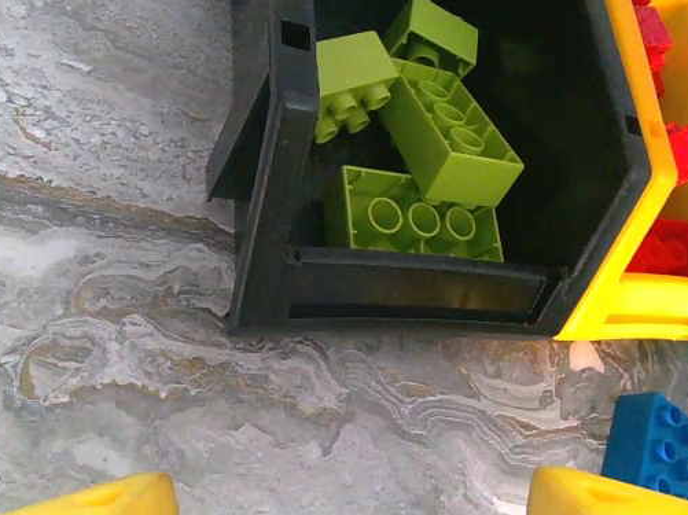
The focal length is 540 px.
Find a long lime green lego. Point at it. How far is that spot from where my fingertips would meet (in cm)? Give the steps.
Where the fingertips would meet: pixel (349, 500), depth ~ 9.3 cm
Long lime green lego: pixel (459, 158), depth ~ 17.3 cm
Forward = object depth - fingertip depth = 17.3 - 9.3 = 8.0 cm
Right of the fingertips ~ 3.6 cm
Down from the fingertips ~ -8.0 cm
Distance = sqrt(forward**2 + right**2 + down**2) = sqrt(8.0**2 + 3.6**2 + (-8.0)**2) = 11.9 cm
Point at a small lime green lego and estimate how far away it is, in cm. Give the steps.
Position in the image: (427, 36)
Edge pixels: (397, 19), (474, 65)
Apparent span = sqrt((474 - 397)**2 + (65 - 19)**2) = 90 px
True span ~ 3.5 cm
Distance = focal length * true span / apparent span = 540 * 3.5 / 90 = 21.0 cm
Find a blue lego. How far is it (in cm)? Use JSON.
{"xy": [654, 447], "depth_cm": 21.9}
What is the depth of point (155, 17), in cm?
19.5
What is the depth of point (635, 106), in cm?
16.8
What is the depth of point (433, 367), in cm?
20.6
